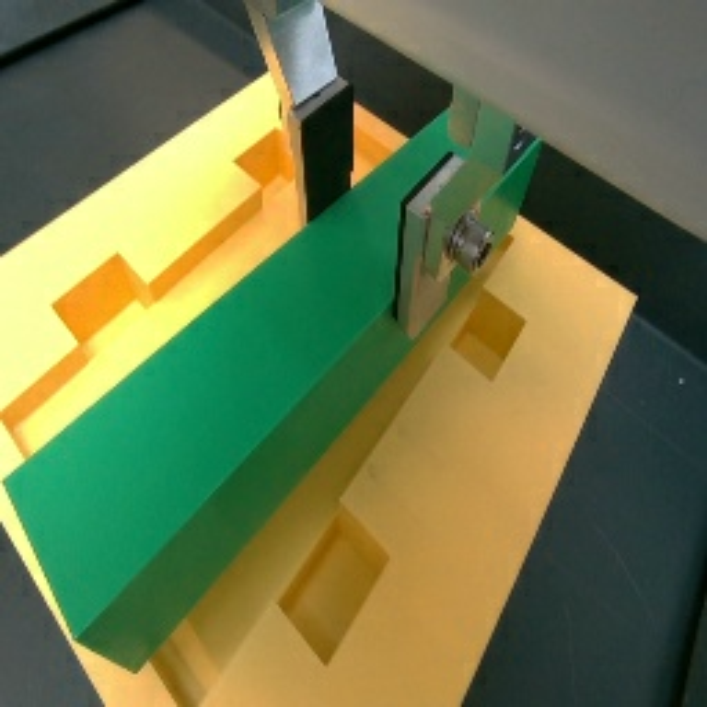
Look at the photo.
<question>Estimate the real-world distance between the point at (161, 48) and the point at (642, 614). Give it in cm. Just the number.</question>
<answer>45</answer>
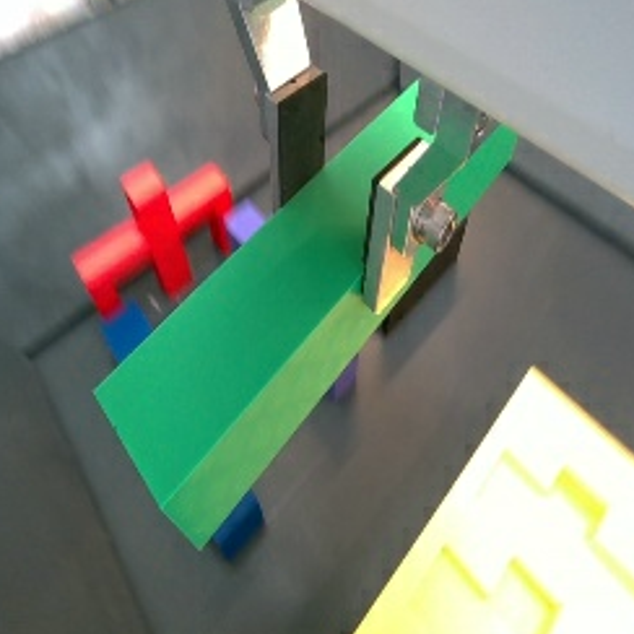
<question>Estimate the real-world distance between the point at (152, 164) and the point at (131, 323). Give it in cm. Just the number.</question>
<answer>15</answer>
